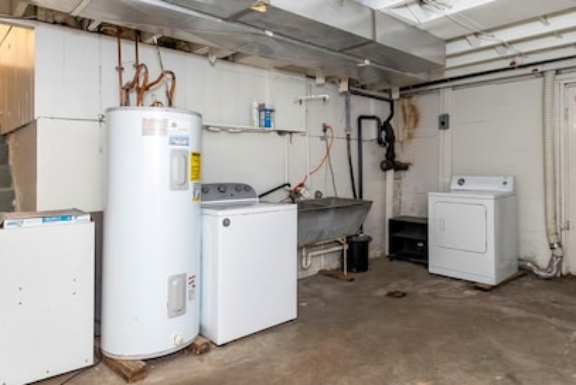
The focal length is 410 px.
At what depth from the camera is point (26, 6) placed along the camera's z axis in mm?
3019

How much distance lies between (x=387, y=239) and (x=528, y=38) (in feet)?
10.2

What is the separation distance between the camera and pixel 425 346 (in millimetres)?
2802

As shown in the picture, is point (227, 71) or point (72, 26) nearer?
point (72, 26)

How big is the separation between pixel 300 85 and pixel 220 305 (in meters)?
2.63

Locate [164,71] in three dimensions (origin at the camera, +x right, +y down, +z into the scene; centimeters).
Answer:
(-101, -102, 357)

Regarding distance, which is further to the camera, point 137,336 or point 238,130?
point 238,130

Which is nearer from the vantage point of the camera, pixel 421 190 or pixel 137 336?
pixel 137 336

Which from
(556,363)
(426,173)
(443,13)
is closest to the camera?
(556,363)

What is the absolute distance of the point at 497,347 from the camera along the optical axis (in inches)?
107

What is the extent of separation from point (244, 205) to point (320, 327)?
43.6 inches

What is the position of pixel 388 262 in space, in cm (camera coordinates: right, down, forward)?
(130, 89, 521)

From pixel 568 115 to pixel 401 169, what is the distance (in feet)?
7.12

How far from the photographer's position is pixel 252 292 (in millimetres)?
3100

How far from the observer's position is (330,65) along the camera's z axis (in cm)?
372

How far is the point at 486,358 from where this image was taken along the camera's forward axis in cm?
256

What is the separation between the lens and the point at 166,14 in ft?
8.45

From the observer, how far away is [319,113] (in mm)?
4837

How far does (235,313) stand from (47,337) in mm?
1073

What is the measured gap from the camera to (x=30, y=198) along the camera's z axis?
10.8ft

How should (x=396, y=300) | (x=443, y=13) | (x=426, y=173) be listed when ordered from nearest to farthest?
(x=443, y=13) < (x=396, y=300) < (x=426, y=173)

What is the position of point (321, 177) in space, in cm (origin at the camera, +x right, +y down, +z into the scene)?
(43, -18, 491)

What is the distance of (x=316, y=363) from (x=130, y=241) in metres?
1.37
